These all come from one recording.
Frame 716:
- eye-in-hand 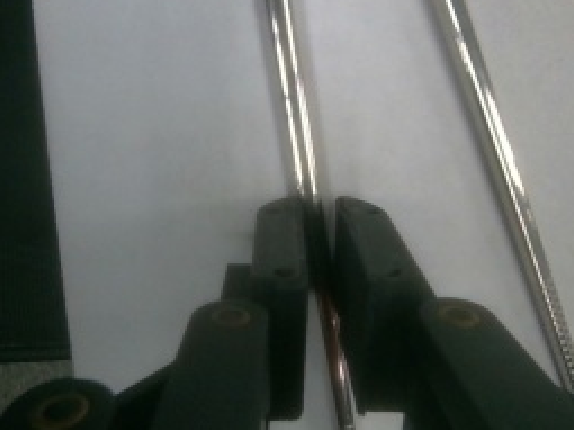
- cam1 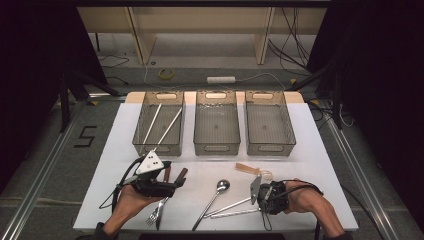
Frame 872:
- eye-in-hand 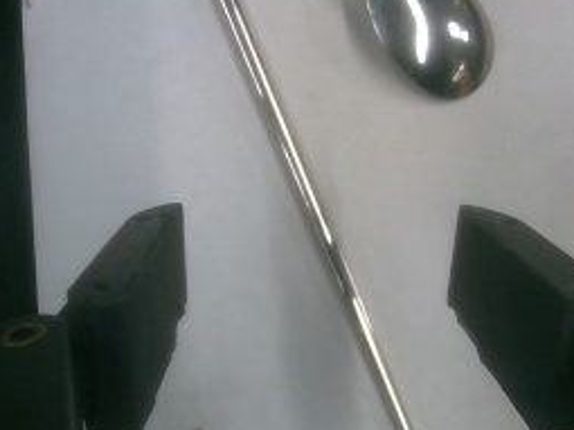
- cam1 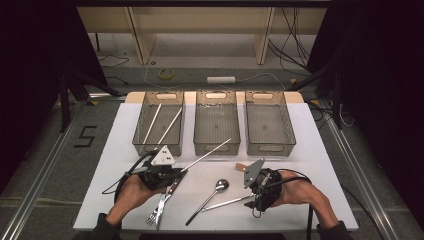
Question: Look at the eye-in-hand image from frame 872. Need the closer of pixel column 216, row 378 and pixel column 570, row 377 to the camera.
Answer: pixel column 570, row 377

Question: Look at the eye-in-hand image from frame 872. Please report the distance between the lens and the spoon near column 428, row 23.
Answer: 0.156 meters

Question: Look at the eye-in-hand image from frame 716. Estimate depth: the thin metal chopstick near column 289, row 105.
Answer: 0.104 meters

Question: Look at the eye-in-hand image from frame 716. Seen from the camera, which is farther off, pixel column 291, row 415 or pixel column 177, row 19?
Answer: pixel column 177, row 19

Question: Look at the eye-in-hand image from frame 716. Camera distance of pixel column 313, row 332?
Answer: 0.099 meters

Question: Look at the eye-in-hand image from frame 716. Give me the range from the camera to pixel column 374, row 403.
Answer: 0.079 meters

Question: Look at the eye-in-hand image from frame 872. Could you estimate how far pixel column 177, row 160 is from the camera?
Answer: 0.155 meters

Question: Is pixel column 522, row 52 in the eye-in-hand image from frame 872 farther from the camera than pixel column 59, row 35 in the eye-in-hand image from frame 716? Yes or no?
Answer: yes

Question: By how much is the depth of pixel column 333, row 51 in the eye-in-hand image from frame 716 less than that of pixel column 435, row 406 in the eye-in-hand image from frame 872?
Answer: 0.052 meters

